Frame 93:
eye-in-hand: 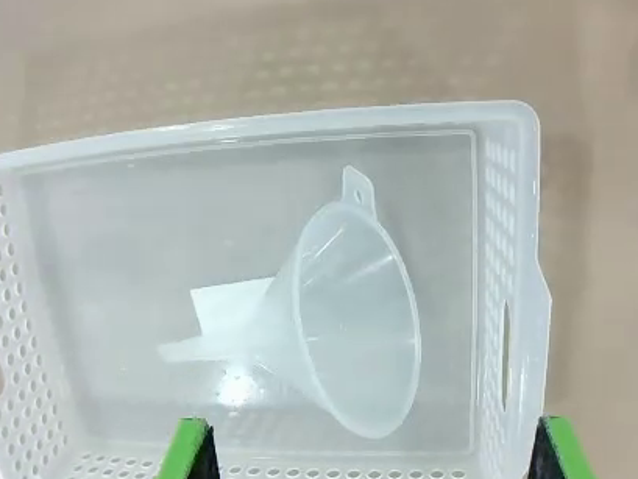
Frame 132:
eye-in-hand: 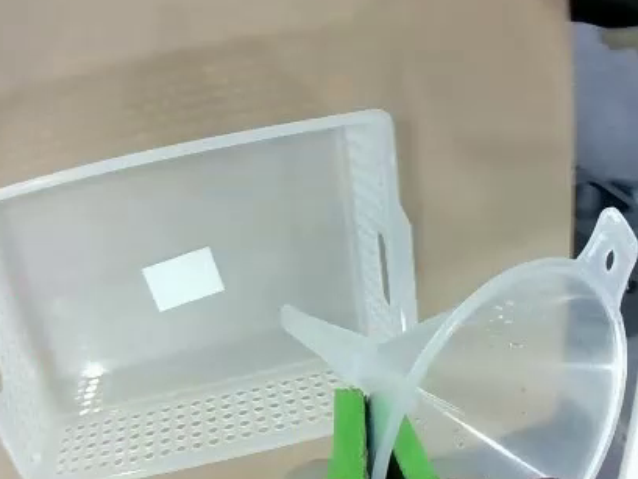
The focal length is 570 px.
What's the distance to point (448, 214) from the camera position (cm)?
Approximately 42.3 cm.
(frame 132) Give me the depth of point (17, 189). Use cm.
Somewhere near 28.5 cm.
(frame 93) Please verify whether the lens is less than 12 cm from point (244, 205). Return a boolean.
false
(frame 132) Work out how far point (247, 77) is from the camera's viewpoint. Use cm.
The depth is 36.3 cm.
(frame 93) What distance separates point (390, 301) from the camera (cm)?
Close to 28.7 cm.
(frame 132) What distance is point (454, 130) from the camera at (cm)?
Depth: 40.2 cm.
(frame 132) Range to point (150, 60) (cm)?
34.7 cm, roughly.
